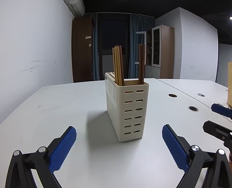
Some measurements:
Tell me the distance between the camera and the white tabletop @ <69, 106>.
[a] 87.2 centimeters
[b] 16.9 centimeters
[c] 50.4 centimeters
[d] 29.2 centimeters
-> c
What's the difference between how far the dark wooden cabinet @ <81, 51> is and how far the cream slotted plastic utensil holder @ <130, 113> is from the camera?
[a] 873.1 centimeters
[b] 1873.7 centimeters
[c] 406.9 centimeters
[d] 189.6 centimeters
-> d
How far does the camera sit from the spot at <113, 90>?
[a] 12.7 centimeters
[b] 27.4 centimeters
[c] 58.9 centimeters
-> b
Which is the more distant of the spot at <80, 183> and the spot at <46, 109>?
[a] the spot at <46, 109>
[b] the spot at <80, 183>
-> a
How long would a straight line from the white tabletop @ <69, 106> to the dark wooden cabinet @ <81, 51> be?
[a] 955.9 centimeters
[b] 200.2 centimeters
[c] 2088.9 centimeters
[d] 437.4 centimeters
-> b
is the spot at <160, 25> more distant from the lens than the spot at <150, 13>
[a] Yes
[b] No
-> b
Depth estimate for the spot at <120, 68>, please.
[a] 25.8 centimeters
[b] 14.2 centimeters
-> a
